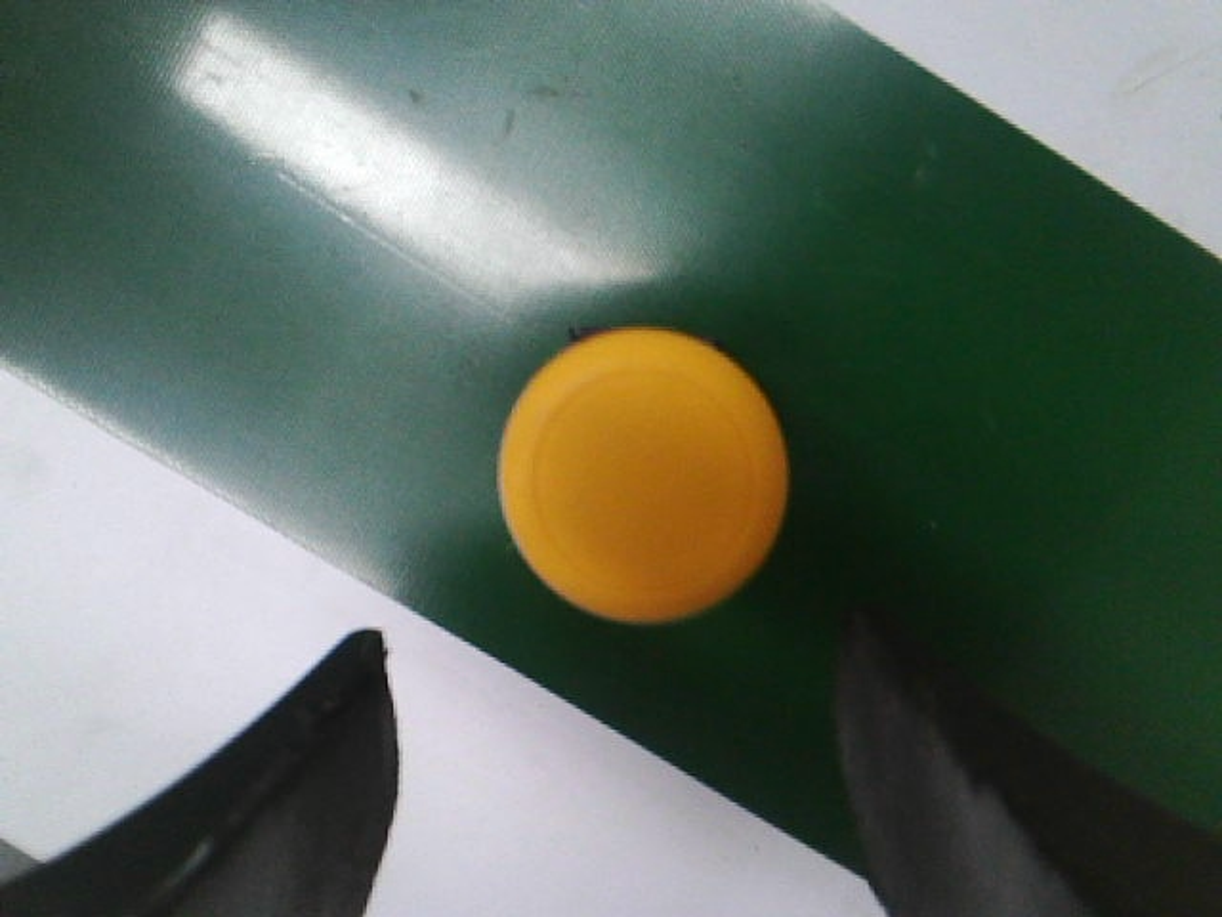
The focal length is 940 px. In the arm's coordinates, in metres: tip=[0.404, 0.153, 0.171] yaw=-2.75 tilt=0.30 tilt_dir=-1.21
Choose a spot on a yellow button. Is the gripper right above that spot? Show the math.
Yellow button: at (642, 476)
Where the gripper would land: (626, 645)
Gap right in the image ≈ 0.003 m
Gap up in the image ≈ 0.025 m
Image right, in the arm's axes = (cos(yaw), sin(yaw)) = (cos(-2.75), sin(-2.75)) = (-0.924, -0.382)
Image up, in the arm's axes = (-sin(yaw), cos(yaw)) = (0.382, -0.924)
Move = gap right × image right + gap up × image up = 0.003 × (-0.924, -0.382) + 0.025 × (0.382, -0.924) = (0.007, -0.024) m
Target = tip + move = (0.404, 0.153) + (0.007, -0.024) = (0.411, 0.129) m
Distance to move = √(0.007² + (-0.024)²) = 0.025 m
Lined up (within 0.02 m)? 0.025 ≥ 0.02, so no
